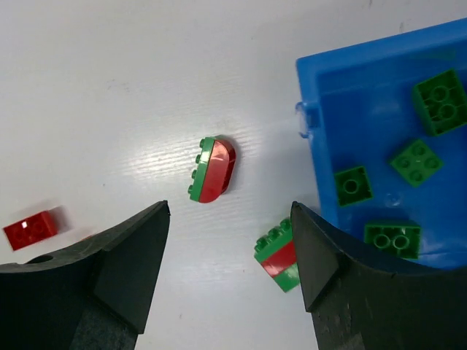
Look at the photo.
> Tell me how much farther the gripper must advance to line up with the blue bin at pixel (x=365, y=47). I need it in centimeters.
7.9 centimeters
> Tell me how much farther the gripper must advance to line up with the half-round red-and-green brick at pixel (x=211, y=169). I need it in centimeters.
9.6 centimeters
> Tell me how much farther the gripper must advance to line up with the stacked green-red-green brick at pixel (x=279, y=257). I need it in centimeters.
3.4 centimeters
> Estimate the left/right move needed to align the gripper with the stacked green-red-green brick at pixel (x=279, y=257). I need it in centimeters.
right by 4.4 centimeters
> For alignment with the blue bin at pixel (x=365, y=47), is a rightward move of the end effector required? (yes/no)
yes
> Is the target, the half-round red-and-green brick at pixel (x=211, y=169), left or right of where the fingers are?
left
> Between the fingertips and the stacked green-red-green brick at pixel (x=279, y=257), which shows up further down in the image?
the stacked green-red-green brick at pixel (x=279, y=257)
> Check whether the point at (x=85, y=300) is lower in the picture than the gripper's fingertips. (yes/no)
yes
